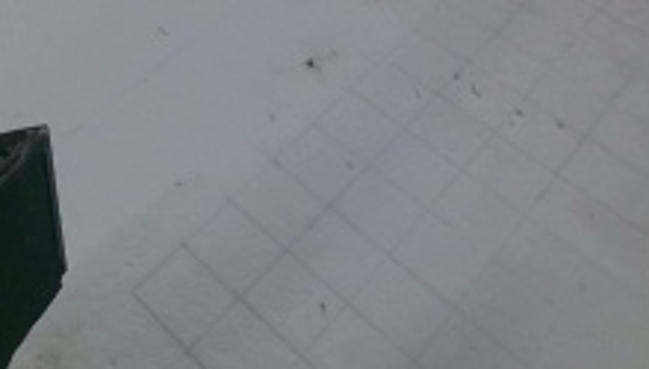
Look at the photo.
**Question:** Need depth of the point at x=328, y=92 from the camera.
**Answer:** roughly 222 mm

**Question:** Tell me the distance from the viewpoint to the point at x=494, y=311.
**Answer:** roughly 187 mm

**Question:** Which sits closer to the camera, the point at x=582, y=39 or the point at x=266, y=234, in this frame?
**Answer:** the point at x=266, y=234

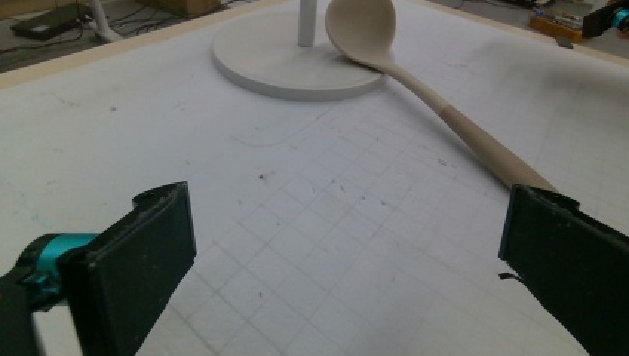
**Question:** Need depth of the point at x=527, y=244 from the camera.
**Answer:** roughly 85 mm

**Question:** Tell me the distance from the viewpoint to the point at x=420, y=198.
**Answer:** roughly 234 mm

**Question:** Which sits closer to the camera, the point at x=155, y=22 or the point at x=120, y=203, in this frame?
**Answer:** the point at x=120, y=203

